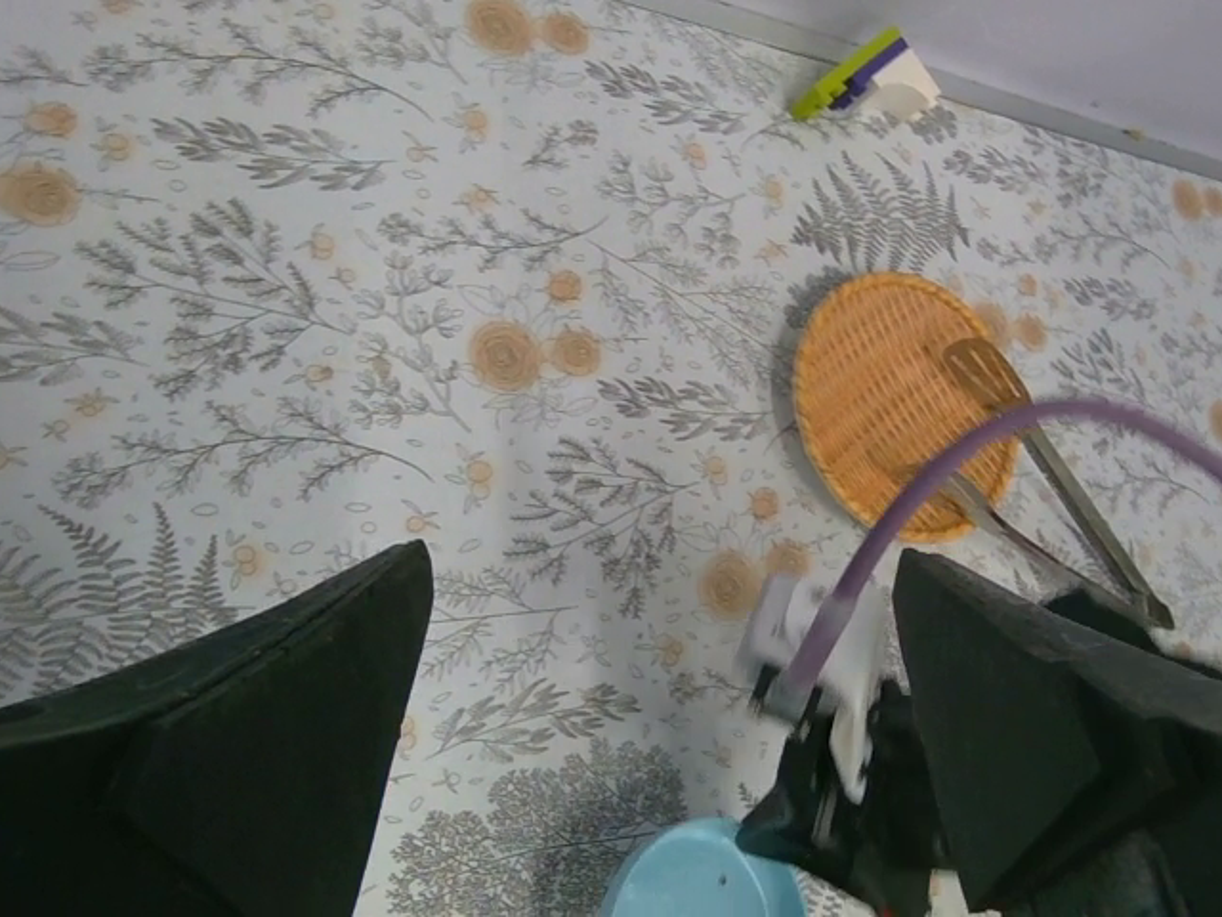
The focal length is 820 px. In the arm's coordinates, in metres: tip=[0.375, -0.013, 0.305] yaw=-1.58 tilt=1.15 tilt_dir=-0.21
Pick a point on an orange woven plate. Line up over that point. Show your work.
Orange woven plate: at (881, 402)
Going straight down, the gripper lands at: (434, 627)
Offset right in the image ≈ 0.271 m
Offset up in the image ≈ 0.148 m
Image right, in the arm's axes = (cos(yaw), sin(yaw)) = (cos(-1.58), sin(-1.58)) = (-0.009, -1.000)
Image up, in the arm's axes = (-sin(yaw), cos(yaw)) = (1.000, -0.009)
Move = offset right × image right + offset up × image up = 0.271 × (-0.009, -1.000) + 0.148 × (1.000, -0.009) = (0.146, -0.272) m
Target = tip + move = (0.375, -0.013) + (0.146, -0.272) = (0.521, -0.285) m
Distance to move = √(0.146² + (-0.272)²) = 0.309 m
Already lined up (within 0.02 m)? 0.309 ≥ 0.02, so no
